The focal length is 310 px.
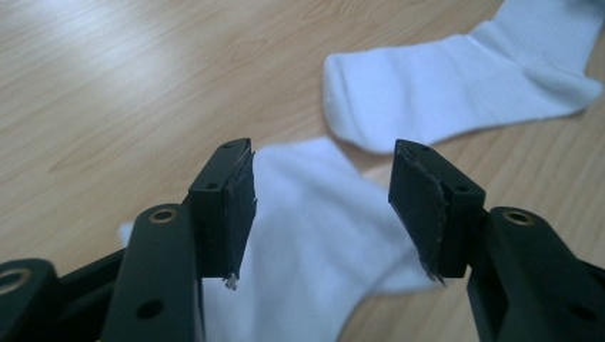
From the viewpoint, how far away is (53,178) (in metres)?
0.164

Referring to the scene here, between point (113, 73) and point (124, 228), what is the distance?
11.3 centimetres

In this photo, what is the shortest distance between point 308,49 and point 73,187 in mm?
169

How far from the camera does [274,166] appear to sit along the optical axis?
0.171 meters

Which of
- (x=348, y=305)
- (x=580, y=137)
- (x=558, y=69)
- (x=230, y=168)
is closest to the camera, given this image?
(x=230, y=168)

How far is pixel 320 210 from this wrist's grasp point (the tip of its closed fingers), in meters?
0.052

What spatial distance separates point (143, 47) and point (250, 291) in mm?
184

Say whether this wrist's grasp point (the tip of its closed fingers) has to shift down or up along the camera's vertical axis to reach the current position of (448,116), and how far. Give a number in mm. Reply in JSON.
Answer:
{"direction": "up", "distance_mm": 37}

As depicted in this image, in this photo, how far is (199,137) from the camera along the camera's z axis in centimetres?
18.1

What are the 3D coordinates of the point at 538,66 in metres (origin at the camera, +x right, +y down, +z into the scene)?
(0.169, -0.075, 0.220)

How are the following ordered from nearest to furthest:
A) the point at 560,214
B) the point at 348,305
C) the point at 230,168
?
the point at 230,168 → the point at 348,305 → the point at 560,214

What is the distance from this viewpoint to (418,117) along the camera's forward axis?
19.3 cm

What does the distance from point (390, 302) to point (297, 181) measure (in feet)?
0.243

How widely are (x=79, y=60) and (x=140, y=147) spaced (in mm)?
92

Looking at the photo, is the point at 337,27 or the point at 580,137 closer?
the point at 580,137

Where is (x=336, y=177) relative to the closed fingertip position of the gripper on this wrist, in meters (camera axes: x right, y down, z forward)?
(0.008, 0.001, 0.058)

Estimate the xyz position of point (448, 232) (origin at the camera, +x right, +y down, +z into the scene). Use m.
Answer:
(0.038, 0.016, 0.080)

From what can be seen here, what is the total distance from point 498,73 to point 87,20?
302 mm

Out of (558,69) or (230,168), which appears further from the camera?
(558,69)

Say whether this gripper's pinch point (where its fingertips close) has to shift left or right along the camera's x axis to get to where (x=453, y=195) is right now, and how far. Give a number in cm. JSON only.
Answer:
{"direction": "right", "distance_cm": 2.8}

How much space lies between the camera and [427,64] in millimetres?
217

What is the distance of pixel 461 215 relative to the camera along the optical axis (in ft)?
0.256

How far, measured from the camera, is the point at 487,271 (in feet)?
0.236

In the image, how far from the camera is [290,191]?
0.165m

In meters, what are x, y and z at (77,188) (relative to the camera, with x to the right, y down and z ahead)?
(-0.118, 0.009, 0.162)

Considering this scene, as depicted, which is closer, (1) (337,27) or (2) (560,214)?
(2) (560,214)

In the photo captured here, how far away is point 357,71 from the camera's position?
0.686ft
